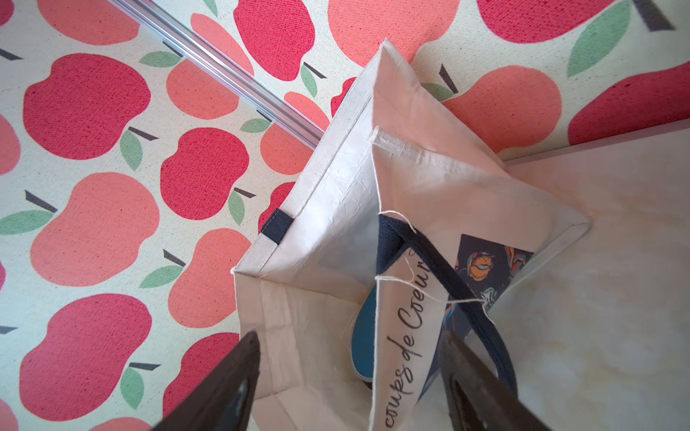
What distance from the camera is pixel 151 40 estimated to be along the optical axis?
48.2cm

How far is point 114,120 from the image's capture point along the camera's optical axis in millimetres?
445

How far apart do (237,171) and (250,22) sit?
0.858ft

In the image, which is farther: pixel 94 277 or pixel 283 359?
pixel 94 277

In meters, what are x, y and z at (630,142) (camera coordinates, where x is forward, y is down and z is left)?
(0.261, -0.068, -0.309)

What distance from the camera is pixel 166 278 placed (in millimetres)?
462

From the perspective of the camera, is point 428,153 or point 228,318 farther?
point 228,318

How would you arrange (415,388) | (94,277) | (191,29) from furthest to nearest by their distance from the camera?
(191,29) → (94,277) → (415,388)

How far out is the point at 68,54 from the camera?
0.425 metres

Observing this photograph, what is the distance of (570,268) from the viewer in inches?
9.69

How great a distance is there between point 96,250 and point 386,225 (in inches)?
21.15

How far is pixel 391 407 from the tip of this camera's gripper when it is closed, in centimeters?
10.7

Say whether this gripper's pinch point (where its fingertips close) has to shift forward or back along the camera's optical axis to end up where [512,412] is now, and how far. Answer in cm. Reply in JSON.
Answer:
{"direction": "back", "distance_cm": 3.6}

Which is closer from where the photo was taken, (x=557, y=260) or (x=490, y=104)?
(x=557, y=260)

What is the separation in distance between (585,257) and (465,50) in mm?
251

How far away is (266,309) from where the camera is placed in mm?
295

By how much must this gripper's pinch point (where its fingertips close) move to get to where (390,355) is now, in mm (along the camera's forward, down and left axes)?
(66, 40, -29)

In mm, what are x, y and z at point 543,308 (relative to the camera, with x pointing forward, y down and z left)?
(249, 95, -204)

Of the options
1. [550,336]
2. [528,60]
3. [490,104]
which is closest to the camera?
[550,336]

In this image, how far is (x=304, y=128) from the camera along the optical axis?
1.903 ft

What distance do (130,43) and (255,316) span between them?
1.809 feet

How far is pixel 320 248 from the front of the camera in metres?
0.314

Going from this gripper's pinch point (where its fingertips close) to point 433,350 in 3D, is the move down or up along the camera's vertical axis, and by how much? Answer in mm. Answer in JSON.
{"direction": "down", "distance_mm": 47}

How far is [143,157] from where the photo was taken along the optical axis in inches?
18.12

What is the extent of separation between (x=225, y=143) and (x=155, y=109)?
135 millimetres

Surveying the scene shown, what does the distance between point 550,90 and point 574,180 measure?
0.347 ft

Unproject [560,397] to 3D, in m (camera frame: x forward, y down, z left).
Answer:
(0.208, 0.152, -0.186)
